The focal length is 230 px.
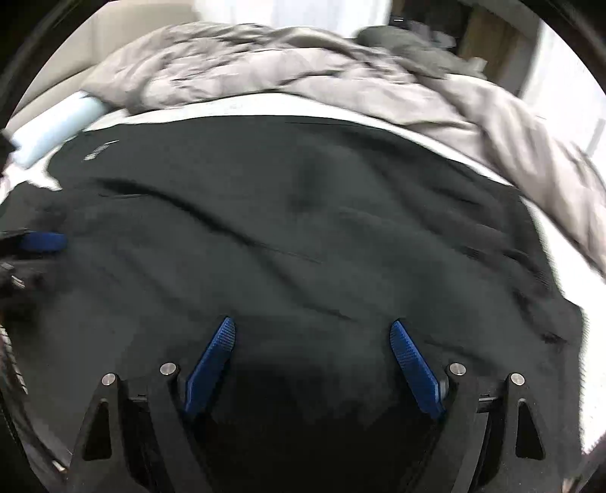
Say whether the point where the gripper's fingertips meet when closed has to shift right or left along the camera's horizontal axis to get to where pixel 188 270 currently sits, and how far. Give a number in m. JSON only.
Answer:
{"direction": "left", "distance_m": 0.074}

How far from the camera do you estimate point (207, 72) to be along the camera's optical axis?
1.453ft

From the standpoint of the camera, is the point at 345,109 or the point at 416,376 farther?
the point at 345,109

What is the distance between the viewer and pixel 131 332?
0.098 meters

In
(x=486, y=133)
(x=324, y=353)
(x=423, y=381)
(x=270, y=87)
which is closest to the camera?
(x=423, y=381)

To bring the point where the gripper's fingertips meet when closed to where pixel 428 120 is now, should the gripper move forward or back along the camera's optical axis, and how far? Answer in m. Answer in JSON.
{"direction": "forward", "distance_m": 0.274}

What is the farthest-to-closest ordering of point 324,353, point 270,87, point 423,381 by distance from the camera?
1. point 270,87
2. point 324,353
3. point 423,381

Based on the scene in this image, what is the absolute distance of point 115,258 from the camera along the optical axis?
124 mm

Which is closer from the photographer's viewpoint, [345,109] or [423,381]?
[423,381]

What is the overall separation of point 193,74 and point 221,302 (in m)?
0.706

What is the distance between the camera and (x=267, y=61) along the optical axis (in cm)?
45.6

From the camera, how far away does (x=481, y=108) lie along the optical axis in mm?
336

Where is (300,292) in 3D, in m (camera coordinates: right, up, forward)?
(-0.005, -0.018, 0.120)

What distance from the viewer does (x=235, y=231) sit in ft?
0.470

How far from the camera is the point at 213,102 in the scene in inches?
17.57

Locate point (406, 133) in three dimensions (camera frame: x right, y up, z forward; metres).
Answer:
(0.205, 0.266, 0.414)

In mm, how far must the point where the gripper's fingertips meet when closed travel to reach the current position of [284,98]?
553

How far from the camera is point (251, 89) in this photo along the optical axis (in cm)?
47.9

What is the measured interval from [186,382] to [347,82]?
636 mm

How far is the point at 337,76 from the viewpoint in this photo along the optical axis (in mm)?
468

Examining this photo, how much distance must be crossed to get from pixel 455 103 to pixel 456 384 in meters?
0.614

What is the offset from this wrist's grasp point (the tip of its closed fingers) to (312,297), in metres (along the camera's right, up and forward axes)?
(0.000, 0.016, -0.010)

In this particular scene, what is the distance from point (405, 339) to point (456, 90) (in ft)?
2.012

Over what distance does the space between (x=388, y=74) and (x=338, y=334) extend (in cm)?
63.3

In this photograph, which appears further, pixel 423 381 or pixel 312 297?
pixel 312 297

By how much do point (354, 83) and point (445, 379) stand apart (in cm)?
61.3

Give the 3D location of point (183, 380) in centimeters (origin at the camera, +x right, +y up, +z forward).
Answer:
(-4.2, -4.1, 6.1)
